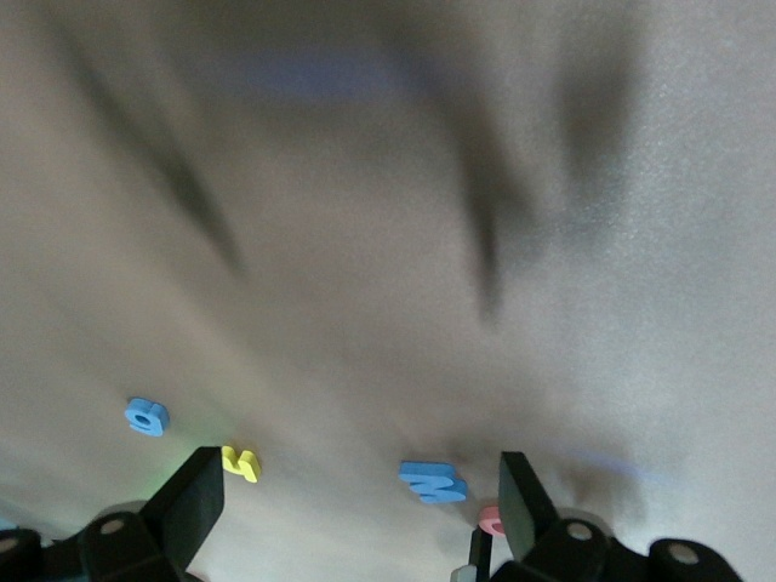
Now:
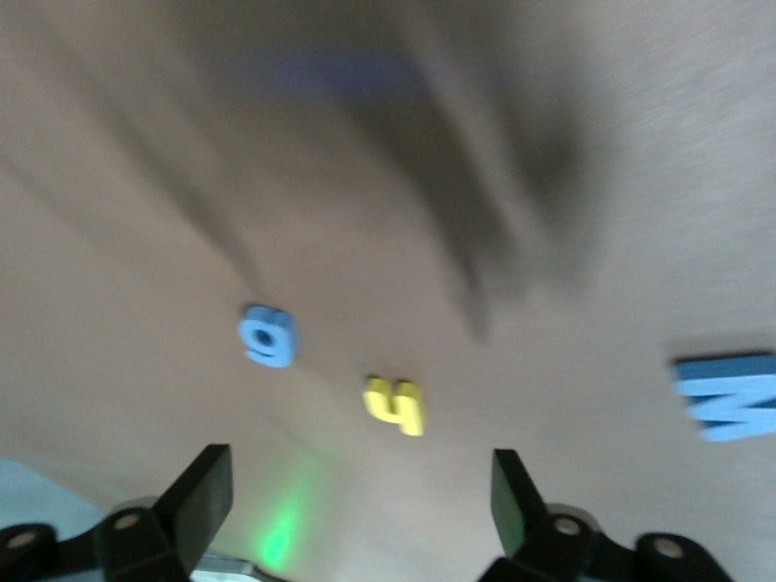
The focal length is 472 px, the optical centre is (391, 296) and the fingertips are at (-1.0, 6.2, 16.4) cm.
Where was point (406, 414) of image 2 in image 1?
[247, 470]
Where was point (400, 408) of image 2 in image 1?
[242, 466]
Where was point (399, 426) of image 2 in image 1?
[244, 474]
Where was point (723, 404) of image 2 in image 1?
[423, 486]
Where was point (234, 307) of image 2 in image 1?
[122, 396]
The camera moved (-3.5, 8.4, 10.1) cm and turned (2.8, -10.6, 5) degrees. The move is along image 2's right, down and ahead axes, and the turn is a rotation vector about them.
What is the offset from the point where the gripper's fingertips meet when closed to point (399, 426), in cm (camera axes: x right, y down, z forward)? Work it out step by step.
Same point in image 1: (244, 474)
Lens distortion: small
With the camera's turn undone = (244, 474) rotated by (-2.8, 10.6, -5) degrees = (350, 502)
Parallax in y = 502 - 426 = 76 px
Pixels from centre = 502 - 296 = 206 px
Depth = (focal length * move down - pixels from centre * move ahead) / parallax = (472 * 8.4 - 206 * 10.1) / 76 = (3964.8 - 2080.6) / 76 = 1884.2 / 76 = 24.8 cm
Right of the camera = (x - centre x) * depth / focal length = (399 - 391) * 24.8 / 472 = 0.4 cm
Down from the camera = (y - centre y) * depth / focal length = (426 - 296) * 24.8 / 472 = 6.8 cm
From the fingertips = (right, down, depth) - fingertips = (0.4, 6.8, 24.8) - (-1.0, 6.2, 16.4) = (1.4, 0.6, 8.4) cm
If I closed now, would that point be between the fingertips? no
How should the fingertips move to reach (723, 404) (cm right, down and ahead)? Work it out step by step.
Same point in image 1: (423, 486)
Lens distortion: small
With the camera's turn undone = (423, 486) rotated by (-2.8, 10.6, -5) degrees = (533, 513)
Parallax in x = 533 - 723 = -190 px
Pixels from centre = 533 - 391 = 142 px
Depth = (focal length * move right - pixels from centre * move ahead) / parallax = (472 * (-3.5) - 142 * 10.1) / (-190) = (-1652 - 1434.2) / (-190) = -3086.2 / (-190) = 16.2 cm
Right of the camera = (x - centre x) * depth / focal length = (723 - 391) * 16.2 / 472 = 11.4 cm
Down from the camera = (y - centre y) * depth / focal length = (404 - 296) * 16.2 / 472 = 3.7 cm
From the fingertips = (right, down, depth) - fingertips = (11.4, 3.7, 16.2) - (-1.0, 6.2, 16.4) = (12.4, -2.5, -0.2) cm
If I closed now, would that point be between the fingertips? no
